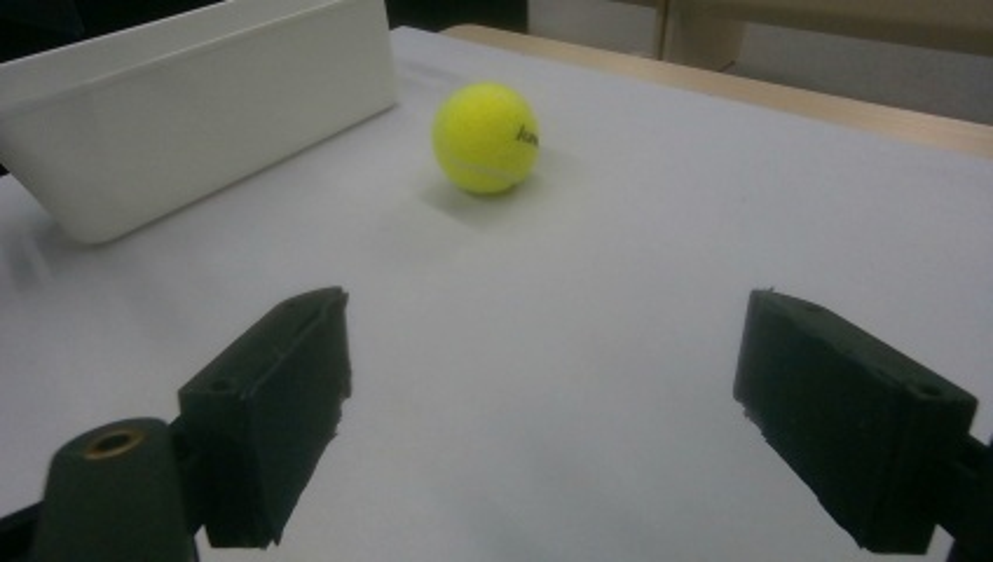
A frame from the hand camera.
[request] Where along the depth axis is the bin, counting from the camera? Use a full sentence.
[reply] The camera depth at the bin is 33.3cm.
[request] gripper aperture needed for the ball? Use a full sentence.
[reply] Edge to edge, the ball spans 6.3cm.
[request] the depth at the ball? Use a full sentence.
[reply] The depth of the ball is 29.1cm.
